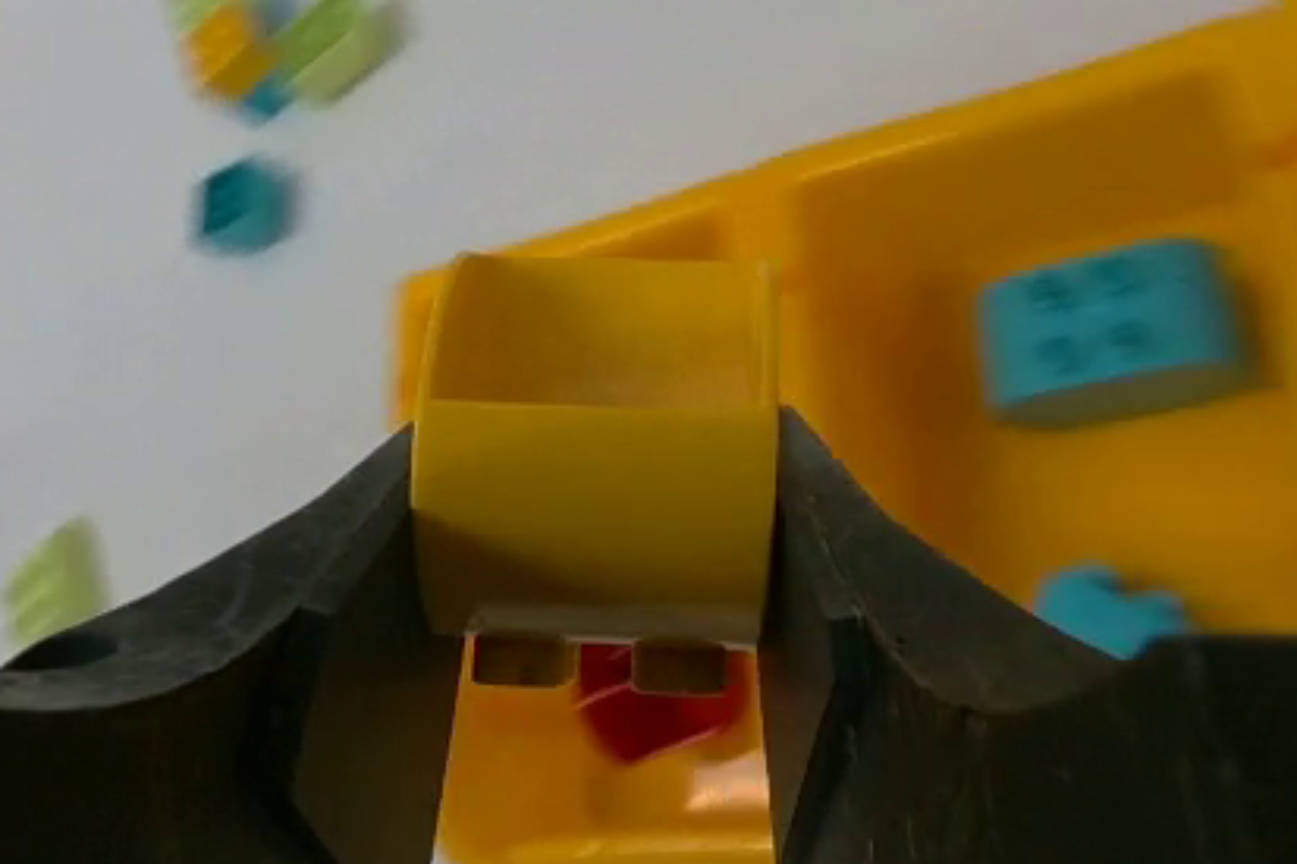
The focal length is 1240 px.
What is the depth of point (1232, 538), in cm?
29.9
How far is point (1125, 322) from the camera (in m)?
0.29
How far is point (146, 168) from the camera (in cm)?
59.3
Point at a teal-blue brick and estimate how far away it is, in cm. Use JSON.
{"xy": [1122, 331], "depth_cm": 28.9}
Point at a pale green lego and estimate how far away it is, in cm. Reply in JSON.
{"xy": [54, 589], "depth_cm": 50.1}
